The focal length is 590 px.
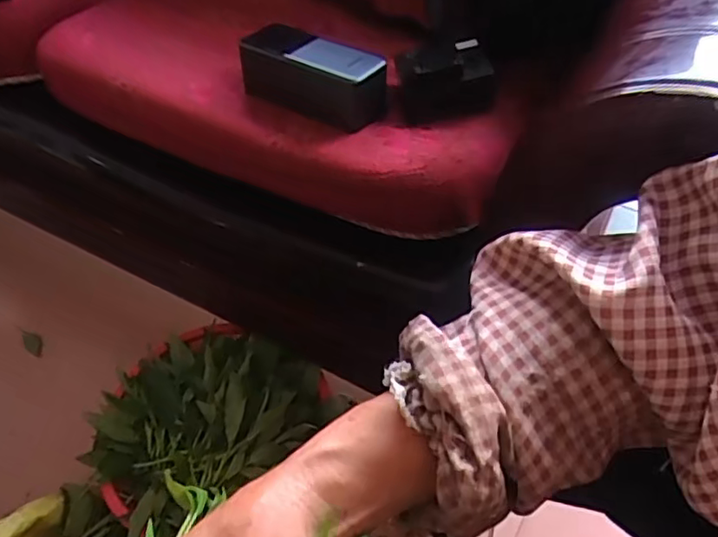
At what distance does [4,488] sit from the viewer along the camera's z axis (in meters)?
1.151

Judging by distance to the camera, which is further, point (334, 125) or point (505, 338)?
point (334, 125)

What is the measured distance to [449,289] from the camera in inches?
20.22

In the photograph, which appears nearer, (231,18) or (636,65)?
(636,65)

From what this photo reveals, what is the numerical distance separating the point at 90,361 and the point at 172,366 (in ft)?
2.056

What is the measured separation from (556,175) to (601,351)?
10.7 centimetres

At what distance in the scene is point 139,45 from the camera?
0.588 metres

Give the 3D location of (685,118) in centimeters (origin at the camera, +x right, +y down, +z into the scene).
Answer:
(15.0, -6.9, 27.0)

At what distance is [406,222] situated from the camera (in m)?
0.495

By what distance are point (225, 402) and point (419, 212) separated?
308 mm

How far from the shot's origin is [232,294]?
0.661 m

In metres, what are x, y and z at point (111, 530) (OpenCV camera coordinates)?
(-0.268, 0.284, 0.634)

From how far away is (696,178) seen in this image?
0.263 meters

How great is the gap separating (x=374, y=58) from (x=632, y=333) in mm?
317

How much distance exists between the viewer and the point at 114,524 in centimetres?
63.3

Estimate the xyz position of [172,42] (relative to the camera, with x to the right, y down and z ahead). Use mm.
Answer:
(-190, -232, 599)

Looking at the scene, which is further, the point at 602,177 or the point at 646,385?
the point at 602,177

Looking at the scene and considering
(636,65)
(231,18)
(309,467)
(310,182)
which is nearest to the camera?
(309,467)

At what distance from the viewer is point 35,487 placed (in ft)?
3.875

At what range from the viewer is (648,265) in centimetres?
25.3

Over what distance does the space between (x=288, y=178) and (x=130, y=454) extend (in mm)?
377

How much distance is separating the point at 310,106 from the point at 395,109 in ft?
0.240

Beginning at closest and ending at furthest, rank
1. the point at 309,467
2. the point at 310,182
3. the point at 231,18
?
the point at 309,467 → the point at 310,182 → the point at 231,18
